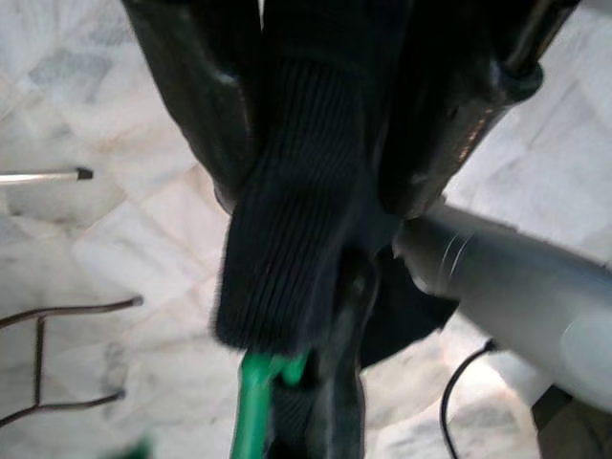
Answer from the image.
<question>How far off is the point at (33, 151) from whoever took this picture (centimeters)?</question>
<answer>85.1 centimeters from the camera.</answer>
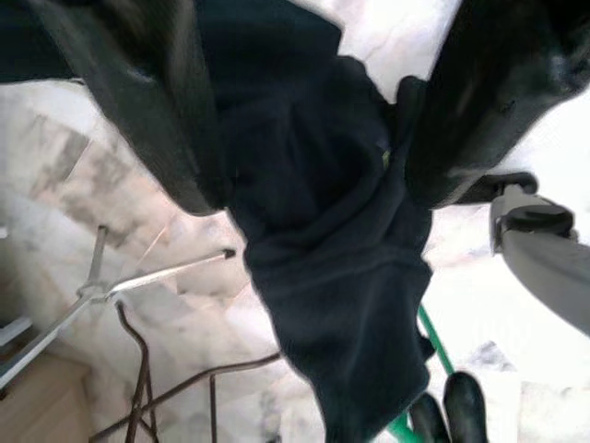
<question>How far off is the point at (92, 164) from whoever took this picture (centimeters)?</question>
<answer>101.9 centimeters from the camera.</answer>
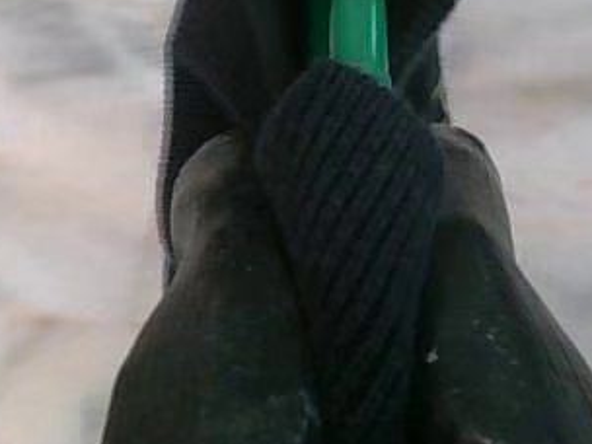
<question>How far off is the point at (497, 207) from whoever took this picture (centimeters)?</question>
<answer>7.1 centimeters from the camera.</answer>
